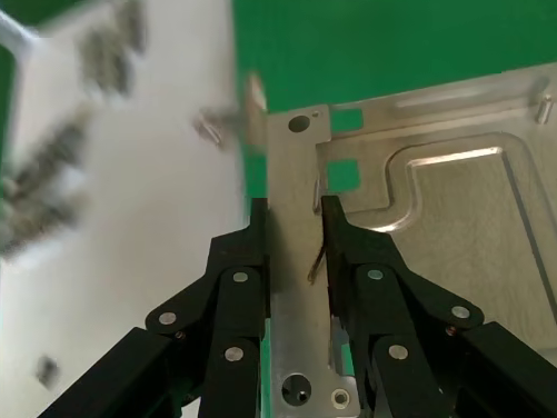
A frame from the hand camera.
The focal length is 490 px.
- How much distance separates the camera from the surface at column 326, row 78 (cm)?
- 40.5 cm
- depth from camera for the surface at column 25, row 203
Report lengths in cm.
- 64.4 cm
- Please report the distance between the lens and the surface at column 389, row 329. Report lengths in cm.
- 10.4 cm
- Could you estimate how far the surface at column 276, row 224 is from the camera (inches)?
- 6.4 in
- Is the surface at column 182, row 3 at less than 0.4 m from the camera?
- no
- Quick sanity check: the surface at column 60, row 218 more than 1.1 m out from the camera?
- no
